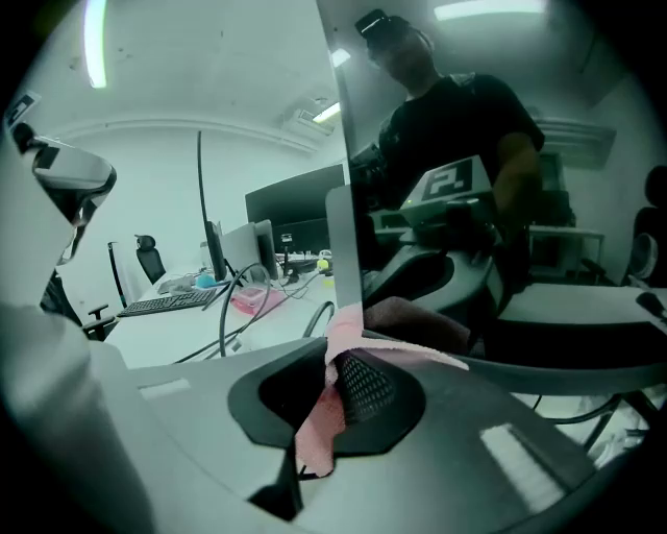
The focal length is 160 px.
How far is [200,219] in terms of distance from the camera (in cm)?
196.1

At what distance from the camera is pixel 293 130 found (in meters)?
2.500

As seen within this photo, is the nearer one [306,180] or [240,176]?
[306,180]

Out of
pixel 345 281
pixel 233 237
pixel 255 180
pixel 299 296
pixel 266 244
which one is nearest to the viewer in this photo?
pixel 345 281

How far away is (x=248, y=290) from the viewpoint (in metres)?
0.434

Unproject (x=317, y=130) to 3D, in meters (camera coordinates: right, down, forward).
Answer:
(-0.359, -2.629, 2.626)

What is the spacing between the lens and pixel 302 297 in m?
0.446

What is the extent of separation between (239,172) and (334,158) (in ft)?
6.073

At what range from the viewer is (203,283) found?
2.027 feet

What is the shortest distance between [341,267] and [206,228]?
30.3cm

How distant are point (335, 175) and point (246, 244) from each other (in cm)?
47.0

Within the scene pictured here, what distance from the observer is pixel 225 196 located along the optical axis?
2.196 meters

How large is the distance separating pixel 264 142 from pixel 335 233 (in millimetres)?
3461

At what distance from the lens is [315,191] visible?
2.194 feet

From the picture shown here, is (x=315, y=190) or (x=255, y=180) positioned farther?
(x=255, y=180)

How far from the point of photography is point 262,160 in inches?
99.43

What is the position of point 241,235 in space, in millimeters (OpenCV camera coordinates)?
(-413, -115, 628)
